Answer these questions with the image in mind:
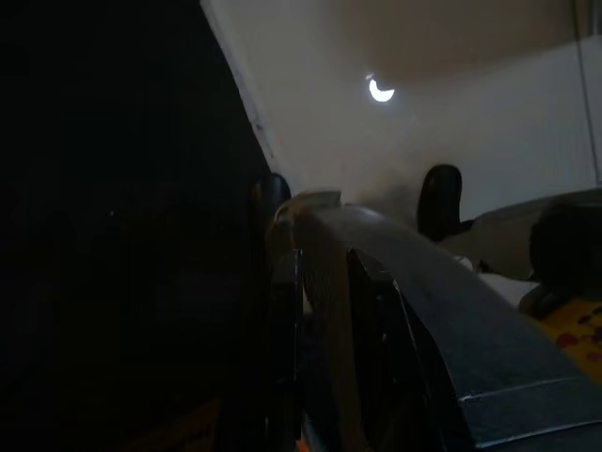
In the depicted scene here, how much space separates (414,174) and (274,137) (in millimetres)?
237

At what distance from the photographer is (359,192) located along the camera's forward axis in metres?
0.62

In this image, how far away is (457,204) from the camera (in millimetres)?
651

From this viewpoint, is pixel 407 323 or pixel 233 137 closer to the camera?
pixel 407 323

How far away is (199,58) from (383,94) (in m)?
0.28

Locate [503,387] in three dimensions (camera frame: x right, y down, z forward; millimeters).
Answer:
(51, 42, 98)

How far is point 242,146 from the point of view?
0.57 metres

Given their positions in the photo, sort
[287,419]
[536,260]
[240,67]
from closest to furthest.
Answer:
[287,419], [536,260], [240,67]

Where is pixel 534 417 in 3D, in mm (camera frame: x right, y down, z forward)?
(57, 47, 94)

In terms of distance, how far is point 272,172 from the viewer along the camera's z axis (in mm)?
587

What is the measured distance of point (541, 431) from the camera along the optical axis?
0.09m

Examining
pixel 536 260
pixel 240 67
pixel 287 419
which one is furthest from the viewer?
pixel 240 67

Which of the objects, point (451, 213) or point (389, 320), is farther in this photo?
point (451, 213)

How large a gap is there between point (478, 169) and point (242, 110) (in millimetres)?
408

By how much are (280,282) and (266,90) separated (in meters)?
0.53

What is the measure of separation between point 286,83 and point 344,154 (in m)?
0.14

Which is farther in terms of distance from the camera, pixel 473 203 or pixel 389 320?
pixel 473 203

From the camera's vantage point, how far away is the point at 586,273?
32.2cm

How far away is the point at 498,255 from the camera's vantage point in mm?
450

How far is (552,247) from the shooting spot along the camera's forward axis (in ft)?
1.16

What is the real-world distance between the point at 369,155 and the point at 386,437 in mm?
568

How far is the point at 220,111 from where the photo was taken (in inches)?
22.17

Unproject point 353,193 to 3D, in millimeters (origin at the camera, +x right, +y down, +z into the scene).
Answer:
(79, -51, 618)
